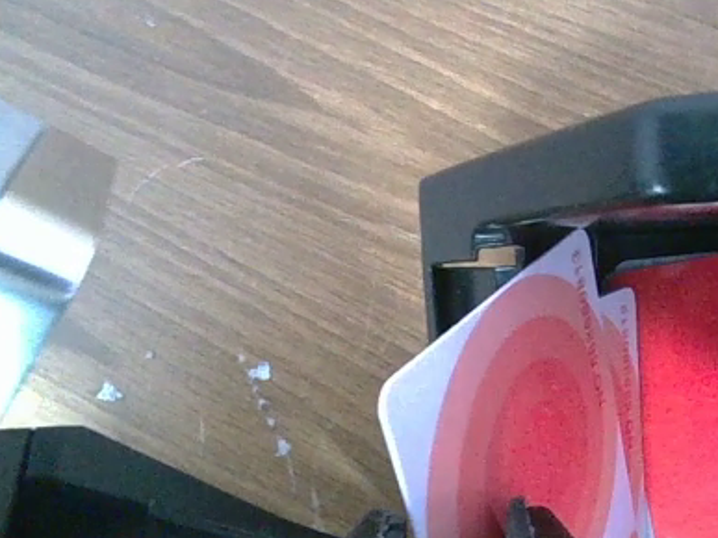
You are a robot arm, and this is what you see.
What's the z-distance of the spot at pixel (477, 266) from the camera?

Approximately 0.113m

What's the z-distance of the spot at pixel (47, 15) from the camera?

Approximately 0.195m

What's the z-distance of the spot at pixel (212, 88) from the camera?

Approximately 0.176m

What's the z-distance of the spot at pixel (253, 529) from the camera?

Approximately 0.136m

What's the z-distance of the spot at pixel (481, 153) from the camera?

Approximately 0.149m

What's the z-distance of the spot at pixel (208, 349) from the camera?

Approximately 0.180m

